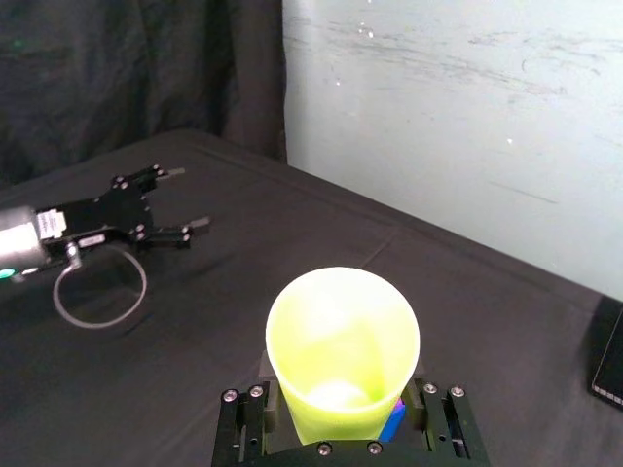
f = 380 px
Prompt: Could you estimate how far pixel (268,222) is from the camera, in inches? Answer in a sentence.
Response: Pixel (268,222) has a depth from the camera of 22.7 in.

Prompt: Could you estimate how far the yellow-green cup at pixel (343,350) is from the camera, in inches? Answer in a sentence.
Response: The yellow-green cup at pixel (343,350) has a depth from the camera of 7.3 in.

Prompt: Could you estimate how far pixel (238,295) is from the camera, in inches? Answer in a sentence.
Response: Pixel (238,295) has a depth from the camera of 18.1 in.

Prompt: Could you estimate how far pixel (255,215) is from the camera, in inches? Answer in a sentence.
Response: Pixel (255,215) has a depth from the camera of 23.3 in.

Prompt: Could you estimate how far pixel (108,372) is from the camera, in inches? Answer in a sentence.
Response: Pixel (108,372) has a depth from the camera of 15.0 in.

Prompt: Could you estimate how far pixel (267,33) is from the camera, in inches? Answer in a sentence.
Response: Pixel (267,33) has a depth from the camera of 32.2 in.

